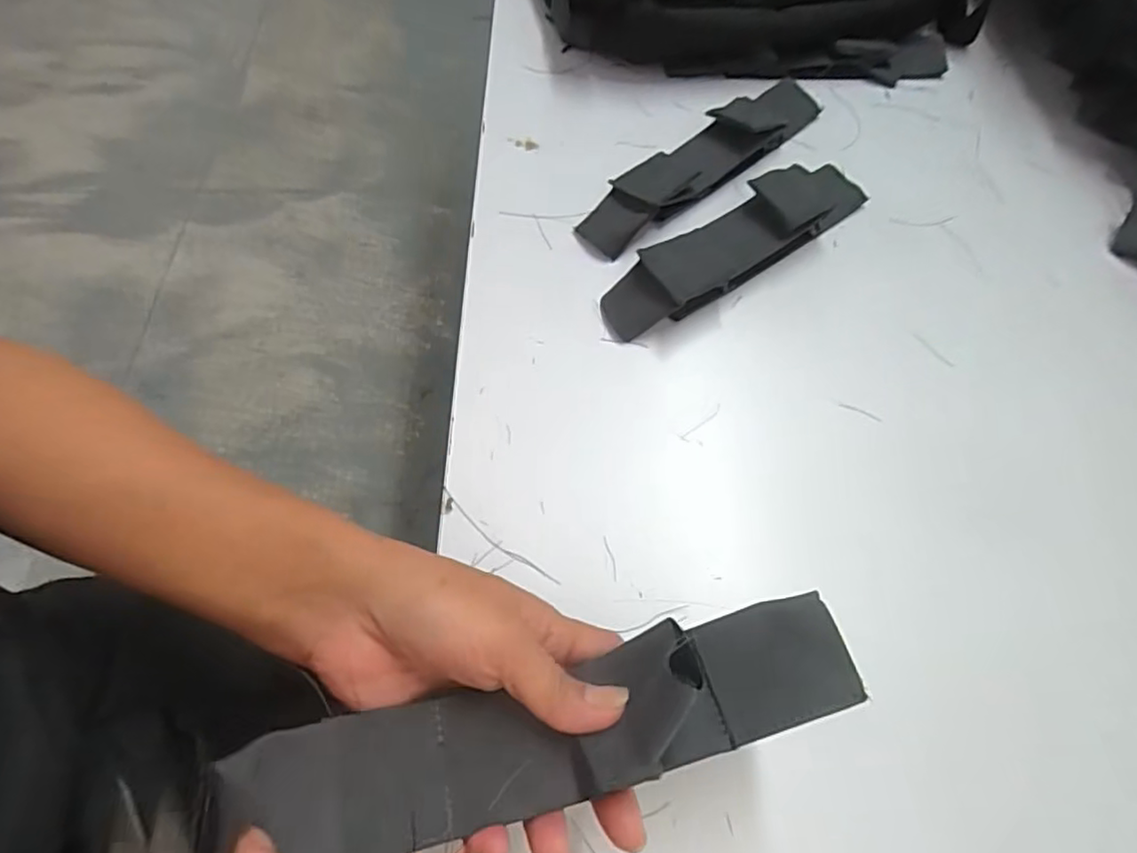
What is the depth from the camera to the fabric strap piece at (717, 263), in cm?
42.9
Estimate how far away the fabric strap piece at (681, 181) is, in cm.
47.0
